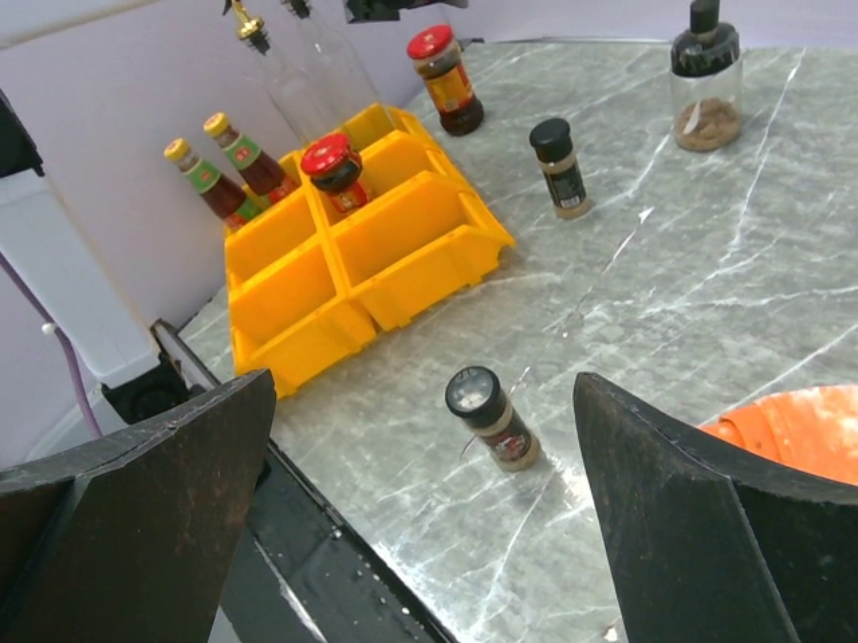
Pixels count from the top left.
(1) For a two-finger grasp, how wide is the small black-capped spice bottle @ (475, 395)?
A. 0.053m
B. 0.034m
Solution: B
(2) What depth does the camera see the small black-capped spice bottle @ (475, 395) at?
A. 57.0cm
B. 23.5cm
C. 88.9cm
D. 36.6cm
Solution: D
